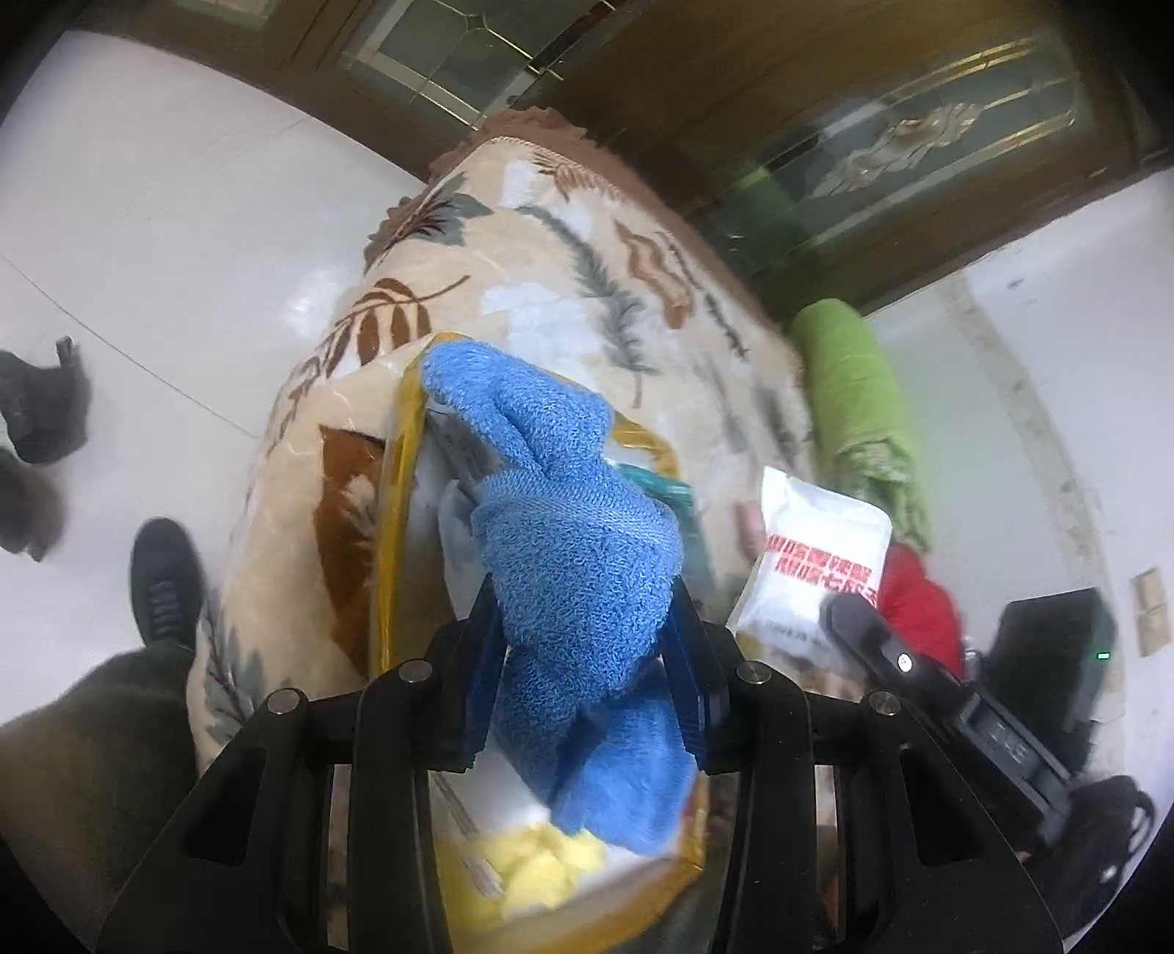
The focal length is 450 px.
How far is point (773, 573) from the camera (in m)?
0.170
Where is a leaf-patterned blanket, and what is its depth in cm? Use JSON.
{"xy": [532, 246], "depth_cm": 33.1}
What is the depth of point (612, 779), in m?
0.095
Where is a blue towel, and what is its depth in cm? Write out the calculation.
Pixel: (580, 555)
Endpoints: (501, 608), (679, 571)
Size in the image = sqrt((679 - 501)^2 + (608 - 571)^2) = 182 px
True size ≈ 4.3 cm
Depth = focal length * true size / size in the image = 450 * 4.3 / 182 = 10.6 cm
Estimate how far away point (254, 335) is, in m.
0.529
